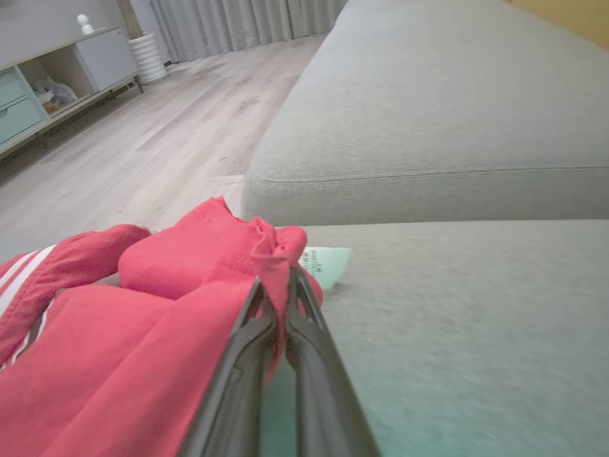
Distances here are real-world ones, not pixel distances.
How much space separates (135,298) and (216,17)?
3.64 metres

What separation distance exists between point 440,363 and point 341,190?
264 millimetres

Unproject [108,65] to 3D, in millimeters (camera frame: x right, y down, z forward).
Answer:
(-1398, -1173, 2189)

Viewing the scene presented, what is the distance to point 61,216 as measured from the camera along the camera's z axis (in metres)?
1.15

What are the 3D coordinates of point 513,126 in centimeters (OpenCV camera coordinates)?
(22.4, -10.9, 36.1)

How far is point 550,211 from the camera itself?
0.34 meters

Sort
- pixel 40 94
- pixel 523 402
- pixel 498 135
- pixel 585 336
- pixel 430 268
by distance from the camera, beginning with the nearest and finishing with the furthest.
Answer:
pixel 523 402 → pixel 585 336 → pixel 430 268 → pixel 498 135 → pixel 40 94

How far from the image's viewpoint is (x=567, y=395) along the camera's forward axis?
0.412ft

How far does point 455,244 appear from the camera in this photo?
8.27 inches

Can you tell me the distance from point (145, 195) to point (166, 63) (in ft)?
9.36

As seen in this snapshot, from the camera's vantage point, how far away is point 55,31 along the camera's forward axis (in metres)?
2.14

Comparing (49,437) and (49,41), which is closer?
(49,437)

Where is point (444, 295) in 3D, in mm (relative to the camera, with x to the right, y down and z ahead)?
(76, 37, 175)

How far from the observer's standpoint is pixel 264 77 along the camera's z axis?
214.7cm

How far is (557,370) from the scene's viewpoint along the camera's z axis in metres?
0.13

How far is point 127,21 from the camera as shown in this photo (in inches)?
100.79

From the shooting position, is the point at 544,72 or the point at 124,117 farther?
the point at 124,117

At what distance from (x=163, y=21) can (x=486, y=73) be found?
11.882 feet

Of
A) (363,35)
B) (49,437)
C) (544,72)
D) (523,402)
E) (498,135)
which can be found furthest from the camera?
(363,35)

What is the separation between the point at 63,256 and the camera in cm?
16.4

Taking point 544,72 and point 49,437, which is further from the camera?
point 544,72

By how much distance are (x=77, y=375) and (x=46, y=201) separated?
63.16 inches

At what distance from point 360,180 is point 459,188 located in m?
0.10
